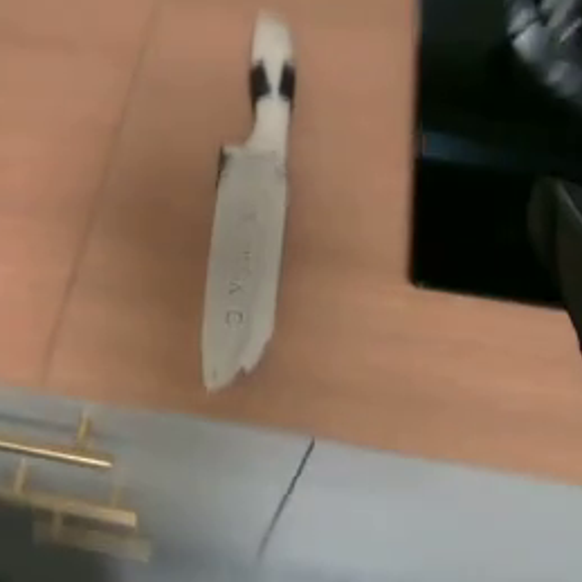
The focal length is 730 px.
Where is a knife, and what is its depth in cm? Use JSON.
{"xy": [248, 228], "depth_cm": 41.7}
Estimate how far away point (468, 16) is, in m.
0.511
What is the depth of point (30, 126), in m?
0.469
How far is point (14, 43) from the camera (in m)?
0.504
